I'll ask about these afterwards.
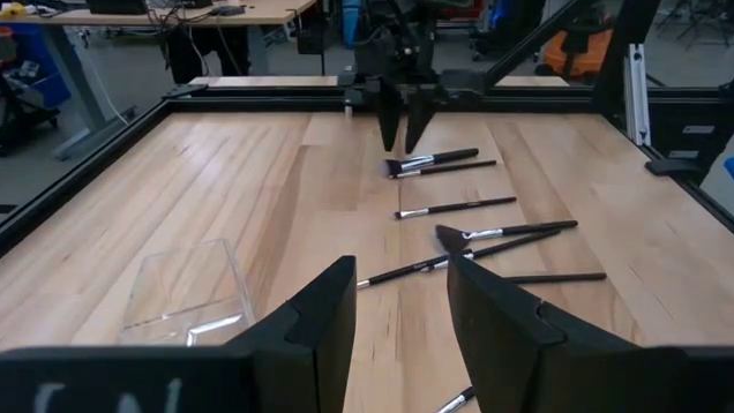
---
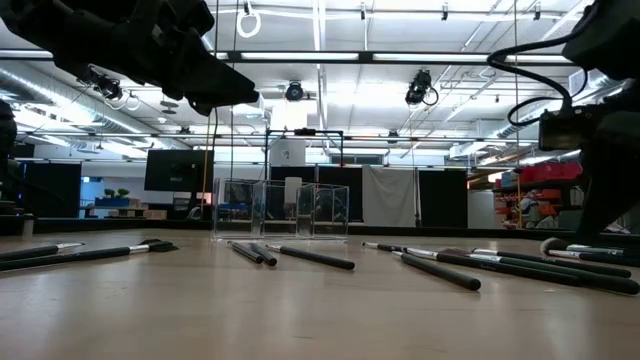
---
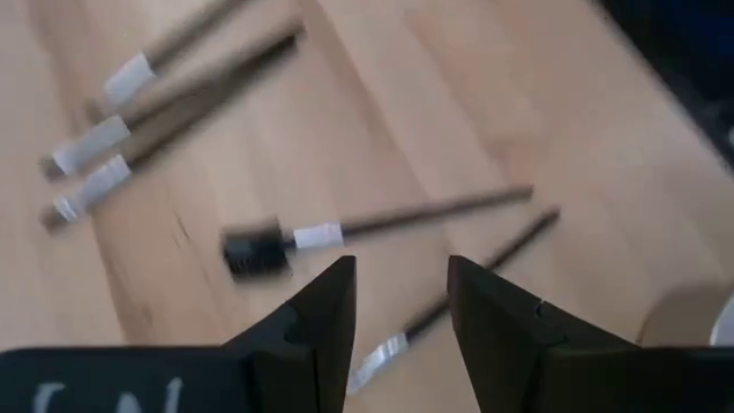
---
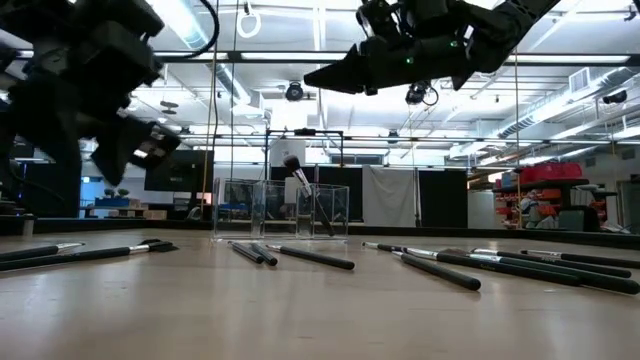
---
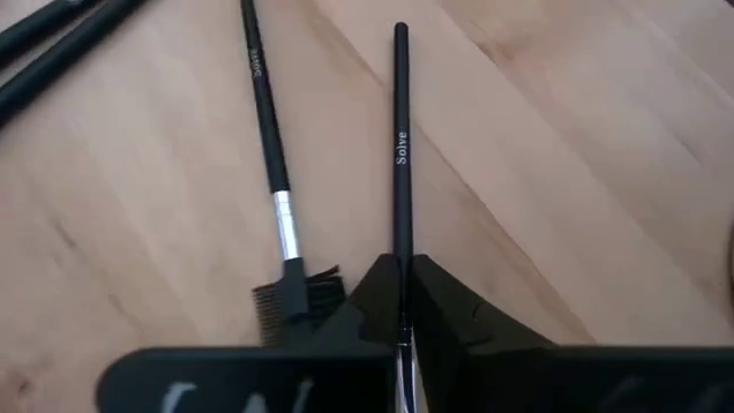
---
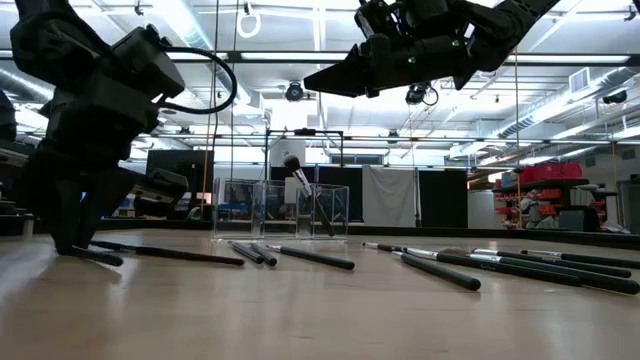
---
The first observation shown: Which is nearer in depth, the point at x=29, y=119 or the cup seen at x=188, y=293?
The cup seen at x=188, y=293.

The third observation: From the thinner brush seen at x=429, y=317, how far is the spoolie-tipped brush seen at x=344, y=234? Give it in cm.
5.2 centimetres.

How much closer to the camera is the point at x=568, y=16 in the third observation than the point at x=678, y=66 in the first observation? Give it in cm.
266.1 centimetres.

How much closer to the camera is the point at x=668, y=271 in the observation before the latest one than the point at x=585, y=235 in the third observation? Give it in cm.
8.0 centimetres.

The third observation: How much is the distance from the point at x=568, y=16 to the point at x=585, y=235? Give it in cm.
16.3 centimetres.

